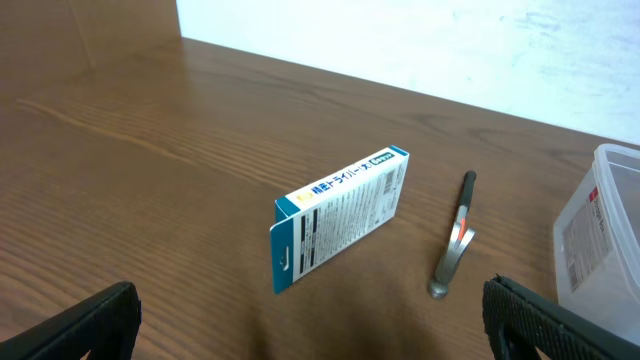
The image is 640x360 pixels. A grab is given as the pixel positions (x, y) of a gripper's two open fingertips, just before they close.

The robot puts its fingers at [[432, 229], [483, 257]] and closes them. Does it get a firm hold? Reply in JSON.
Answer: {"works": true}

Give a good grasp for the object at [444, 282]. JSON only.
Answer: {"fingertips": [[431, 210], [486, 247]]}

